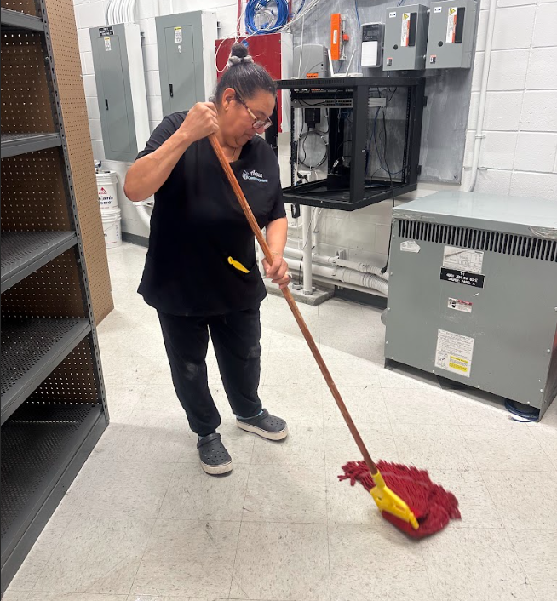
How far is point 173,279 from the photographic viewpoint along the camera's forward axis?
1601mm

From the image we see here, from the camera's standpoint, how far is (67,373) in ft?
6.97

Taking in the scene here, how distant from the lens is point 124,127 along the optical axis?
421cm

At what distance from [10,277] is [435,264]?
166 cm

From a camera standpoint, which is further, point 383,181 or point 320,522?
point 383,181

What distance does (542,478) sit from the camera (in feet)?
5.97

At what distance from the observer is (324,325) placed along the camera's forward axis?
308 centimetres

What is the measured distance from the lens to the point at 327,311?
10.8 ft

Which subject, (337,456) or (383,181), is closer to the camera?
(337,456)

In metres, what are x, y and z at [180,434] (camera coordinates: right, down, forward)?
(-0.41, 0.56, 2.11)

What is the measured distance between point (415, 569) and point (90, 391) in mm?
1428

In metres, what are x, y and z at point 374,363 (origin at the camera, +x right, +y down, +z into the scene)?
(0.50, 0.33, 2.62)

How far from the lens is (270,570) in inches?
58.3

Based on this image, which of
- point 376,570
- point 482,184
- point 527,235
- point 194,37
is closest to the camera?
point 376,570

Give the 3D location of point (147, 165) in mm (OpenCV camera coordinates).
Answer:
(-353, -365, 1361)

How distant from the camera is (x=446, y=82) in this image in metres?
2.68

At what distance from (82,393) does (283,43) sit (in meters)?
2.34

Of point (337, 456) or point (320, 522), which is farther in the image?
point (337, 456)

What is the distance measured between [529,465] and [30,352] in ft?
6.11

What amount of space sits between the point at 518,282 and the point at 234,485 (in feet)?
4.44

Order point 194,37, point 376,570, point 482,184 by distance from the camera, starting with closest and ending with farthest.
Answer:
point 376,570
point 482,184
point 194,37

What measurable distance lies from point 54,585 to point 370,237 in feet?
8.16

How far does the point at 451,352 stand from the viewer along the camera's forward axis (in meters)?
2.28
